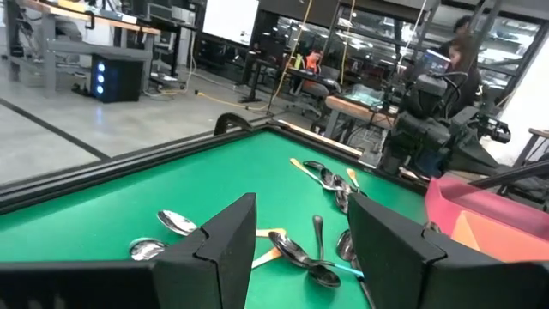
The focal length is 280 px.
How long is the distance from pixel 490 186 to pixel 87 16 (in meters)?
3.267

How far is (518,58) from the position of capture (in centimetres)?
429.8

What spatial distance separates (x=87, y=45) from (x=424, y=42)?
4.731 metres

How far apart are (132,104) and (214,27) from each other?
293.7cm

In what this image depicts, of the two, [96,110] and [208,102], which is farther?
[208,102]

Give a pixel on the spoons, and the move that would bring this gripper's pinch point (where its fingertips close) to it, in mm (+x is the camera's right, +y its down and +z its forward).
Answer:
(317, 258), offset (42, 113, 251)

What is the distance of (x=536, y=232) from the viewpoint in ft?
1.941

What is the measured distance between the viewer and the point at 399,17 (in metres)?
4.470

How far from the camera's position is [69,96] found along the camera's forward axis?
281.1cm

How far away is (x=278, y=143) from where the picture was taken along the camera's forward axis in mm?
732

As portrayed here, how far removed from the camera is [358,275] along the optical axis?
34.2cm

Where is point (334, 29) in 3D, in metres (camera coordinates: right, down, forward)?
(0.961, -2.159, 4.681)

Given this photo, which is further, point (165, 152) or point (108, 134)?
point (108, 134)

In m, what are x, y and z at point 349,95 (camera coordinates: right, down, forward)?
(0.583, -0.497, 2.243)

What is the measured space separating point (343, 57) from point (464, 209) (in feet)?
14.787

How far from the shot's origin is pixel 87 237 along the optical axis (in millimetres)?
286

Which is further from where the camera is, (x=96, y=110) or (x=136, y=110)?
(x=136, y=110)

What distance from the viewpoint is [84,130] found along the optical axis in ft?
7.418
